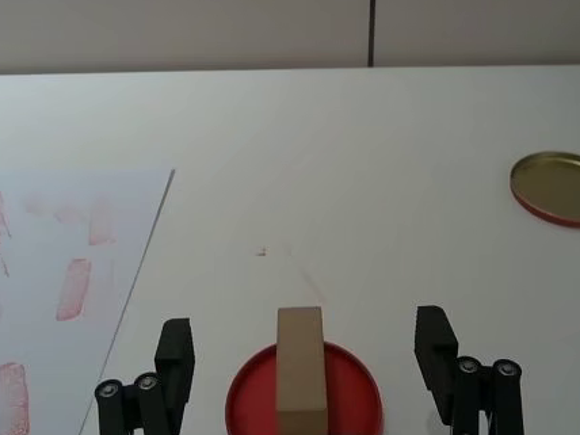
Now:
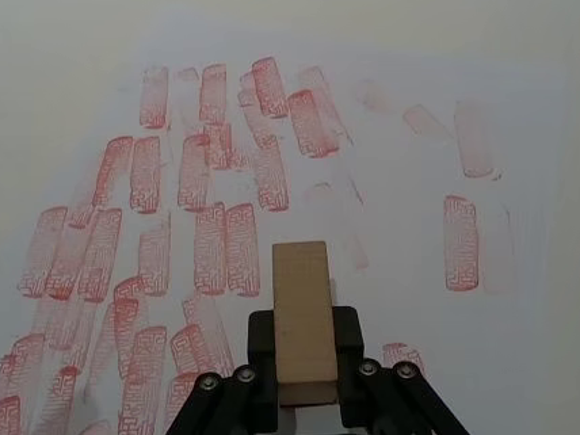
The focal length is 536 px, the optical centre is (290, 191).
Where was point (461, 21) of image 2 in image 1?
[100, 154]
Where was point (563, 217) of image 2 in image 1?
[138, 262]
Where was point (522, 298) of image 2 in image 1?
[101, 315]
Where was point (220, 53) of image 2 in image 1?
out of view
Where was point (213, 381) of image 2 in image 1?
on the gripper
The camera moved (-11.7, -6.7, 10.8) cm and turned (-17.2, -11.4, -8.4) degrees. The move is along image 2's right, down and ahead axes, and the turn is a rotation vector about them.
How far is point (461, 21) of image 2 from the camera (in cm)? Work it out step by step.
Same point in image 1: (100, 154)
Lens distortion: small
Without the rotation = (100, 154) rotated by (17.2, 11.4, 8.4) degrees = (224, -31)
Parallax in x = 224 − 461 = -237 px
Pixels from centre = 224 − 290 = -66 px
Depth = (focal length × move right − pixels from centre × move ahead) / parallax = (536 × (-11.7) − (-66) × 10.8) / (-237) = (-6271.2 − (-712.8)) / (-237) = -5558.4 / (-237) = 23.5 cm
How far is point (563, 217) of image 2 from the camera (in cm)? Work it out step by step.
Same point in image 1: (138, 262)
Lens distortion: small
Without the rotation = (138, 262) rotated by (17.2, 11.4, 8.4) degrees = (251, 85)
Parallax in x = 251 − 563 = -312 px
Pixels from centre = 251 − 290 = -39 px
Depth = (focal length × move right − pixels from centre × move ahead) / parallax = (536 × (-11.7) − (-39) × 10.8) / (-312) = (-6271.2 − (-421.2)) / (-312) = -5850 / (-312) = 18.8 cm
